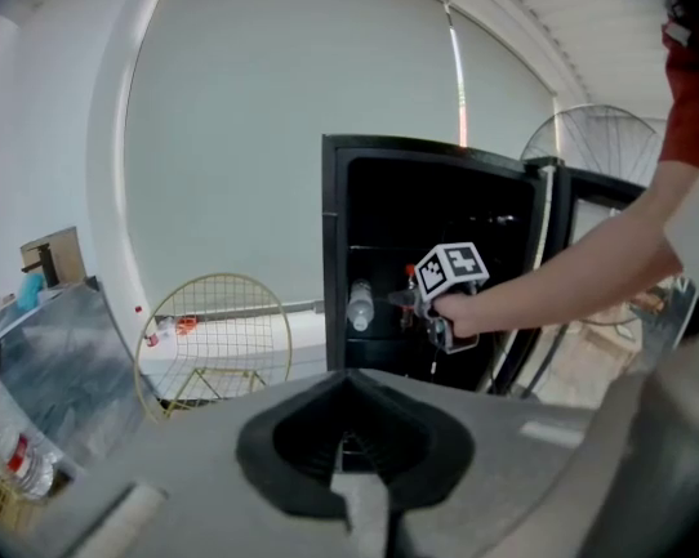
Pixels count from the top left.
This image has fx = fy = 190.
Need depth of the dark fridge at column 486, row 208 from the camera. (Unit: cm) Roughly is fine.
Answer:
Around 34 cm.
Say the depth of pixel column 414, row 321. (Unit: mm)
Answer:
440 mm, roughly.
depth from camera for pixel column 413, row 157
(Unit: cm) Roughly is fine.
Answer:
Roughly 23 cm from the viewpoint.
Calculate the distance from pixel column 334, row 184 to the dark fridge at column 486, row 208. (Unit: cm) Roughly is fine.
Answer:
Around 31 cm.
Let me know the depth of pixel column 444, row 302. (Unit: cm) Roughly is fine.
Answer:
About 29 cm from the camera.
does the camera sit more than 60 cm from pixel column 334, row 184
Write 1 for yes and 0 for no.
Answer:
0
